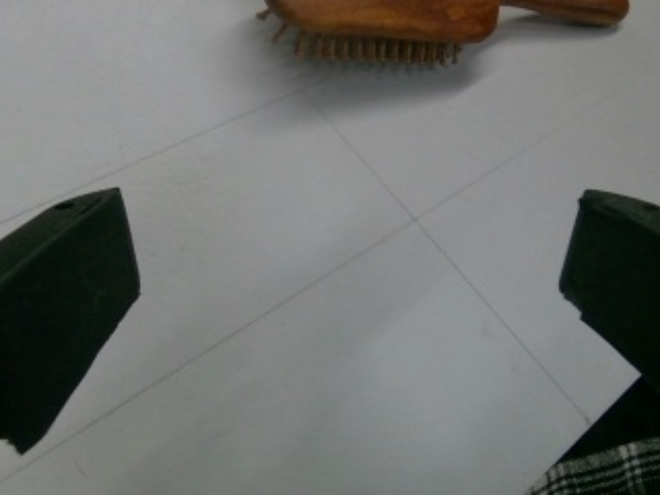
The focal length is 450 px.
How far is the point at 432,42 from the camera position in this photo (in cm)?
23.3

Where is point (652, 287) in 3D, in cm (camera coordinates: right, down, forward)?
(5.3, 0.7, 7.4)

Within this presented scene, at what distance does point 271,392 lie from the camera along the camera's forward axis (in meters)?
0.17

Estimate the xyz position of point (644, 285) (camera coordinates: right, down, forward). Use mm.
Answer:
(53, 6, 76)

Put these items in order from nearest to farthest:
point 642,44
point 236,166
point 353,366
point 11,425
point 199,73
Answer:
point 11,425
point 353,366
point 236,166
point 199,73
point 642,44

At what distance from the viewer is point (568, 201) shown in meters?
0.22

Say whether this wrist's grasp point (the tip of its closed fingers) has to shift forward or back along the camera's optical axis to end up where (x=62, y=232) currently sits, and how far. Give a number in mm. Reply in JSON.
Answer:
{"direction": "back", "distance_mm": 38}

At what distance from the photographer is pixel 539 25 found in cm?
28.2

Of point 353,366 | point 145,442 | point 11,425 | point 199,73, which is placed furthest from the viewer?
point 199,73

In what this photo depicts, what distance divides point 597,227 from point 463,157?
0.15 metres

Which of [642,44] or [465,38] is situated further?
[642,44]

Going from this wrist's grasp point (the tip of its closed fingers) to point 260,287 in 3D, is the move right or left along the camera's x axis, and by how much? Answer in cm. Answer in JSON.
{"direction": "left", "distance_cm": 3.0}

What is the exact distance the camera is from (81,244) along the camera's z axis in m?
0.07

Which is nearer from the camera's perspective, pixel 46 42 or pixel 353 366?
pixel 353 366

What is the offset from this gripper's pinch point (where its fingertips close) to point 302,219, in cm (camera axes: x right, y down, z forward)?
(-1.4, -0.8, 9.3)

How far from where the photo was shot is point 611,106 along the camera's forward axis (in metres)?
0.26

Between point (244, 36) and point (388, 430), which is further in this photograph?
point (244, 36)

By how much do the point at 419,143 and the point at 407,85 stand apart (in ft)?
0.13

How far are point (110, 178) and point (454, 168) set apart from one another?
0.533ft

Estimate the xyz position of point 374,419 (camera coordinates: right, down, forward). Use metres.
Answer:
(0.016, 0.064, 0.166)

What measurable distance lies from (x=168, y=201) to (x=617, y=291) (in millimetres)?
170

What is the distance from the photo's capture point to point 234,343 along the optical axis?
17.2 cm

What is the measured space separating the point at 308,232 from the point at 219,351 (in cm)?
6.4

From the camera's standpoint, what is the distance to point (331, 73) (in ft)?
0.80

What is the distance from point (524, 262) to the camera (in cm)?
20.5

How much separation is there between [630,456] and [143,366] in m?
0.18

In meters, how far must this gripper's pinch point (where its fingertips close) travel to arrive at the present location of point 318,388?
0.08
